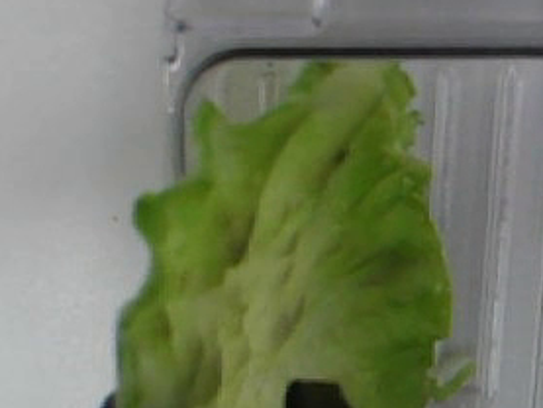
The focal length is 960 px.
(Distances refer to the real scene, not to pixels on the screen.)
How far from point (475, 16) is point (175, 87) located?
5.5 centimetres

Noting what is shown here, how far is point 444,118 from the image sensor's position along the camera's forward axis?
180 millimetres

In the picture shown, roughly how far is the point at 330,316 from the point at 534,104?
55 mm

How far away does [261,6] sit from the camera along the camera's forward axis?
0.17m

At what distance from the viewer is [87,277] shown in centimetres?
18.1

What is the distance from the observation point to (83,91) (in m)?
0.17

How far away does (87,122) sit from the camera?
174 millimetres

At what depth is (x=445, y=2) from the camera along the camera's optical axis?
0.17 metres

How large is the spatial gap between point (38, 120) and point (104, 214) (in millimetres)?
21

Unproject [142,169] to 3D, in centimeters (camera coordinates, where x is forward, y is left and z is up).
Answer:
(17.6, 2.4, 0.6)

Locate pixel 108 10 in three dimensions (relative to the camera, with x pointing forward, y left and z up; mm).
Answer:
(169, 29, 34)

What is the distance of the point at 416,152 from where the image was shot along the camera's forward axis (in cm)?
18.0

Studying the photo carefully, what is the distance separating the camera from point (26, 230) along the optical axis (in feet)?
0.58

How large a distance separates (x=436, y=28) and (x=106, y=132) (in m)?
0.06

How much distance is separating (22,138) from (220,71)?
1.49 inches

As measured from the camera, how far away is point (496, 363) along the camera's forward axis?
0.634 feet

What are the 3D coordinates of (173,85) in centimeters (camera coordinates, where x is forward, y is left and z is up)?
(17.3, 1.8, 2.1)
